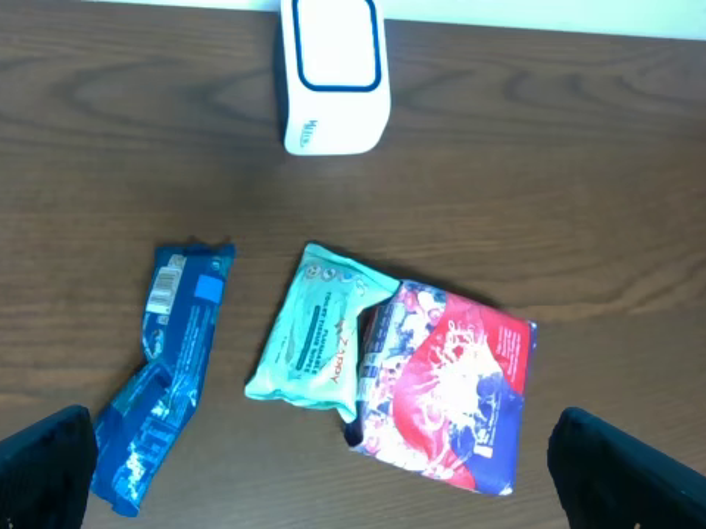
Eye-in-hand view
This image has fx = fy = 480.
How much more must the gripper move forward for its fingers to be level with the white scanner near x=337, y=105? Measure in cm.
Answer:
Still 33.3 cm.
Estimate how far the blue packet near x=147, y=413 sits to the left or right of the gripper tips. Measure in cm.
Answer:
Around 11.1 cm left.
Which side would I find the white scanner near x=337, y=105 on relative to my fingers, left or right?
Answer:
I'm going with right.
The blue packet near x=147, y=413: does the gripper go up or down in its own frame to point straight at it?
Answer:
The gripper should go down.
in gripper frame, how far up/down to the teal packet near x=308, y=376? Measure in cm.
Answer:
Move the gripper 14.9 cm down.
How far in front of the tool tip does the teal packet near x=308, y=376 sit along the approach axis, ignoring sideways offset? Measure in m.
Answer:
Approx. 0.200 m.
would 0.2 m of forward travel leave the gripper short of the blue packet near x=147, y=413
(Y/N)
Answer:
N
